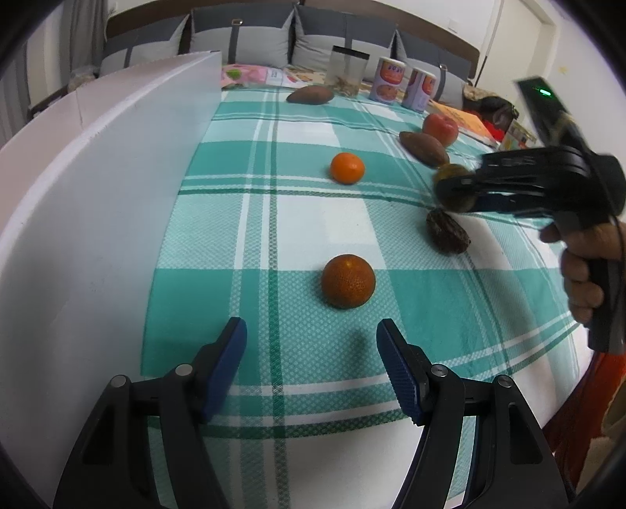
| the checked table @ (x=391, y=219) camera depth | 199 mm |
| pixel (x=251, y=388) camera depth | 107 mm |
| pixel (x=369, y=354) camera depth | 127 mm |
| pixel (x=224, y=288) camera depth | 139 mm |
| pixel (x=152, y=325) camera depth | 115 mm |
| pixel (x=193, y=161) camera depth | 215 mm |
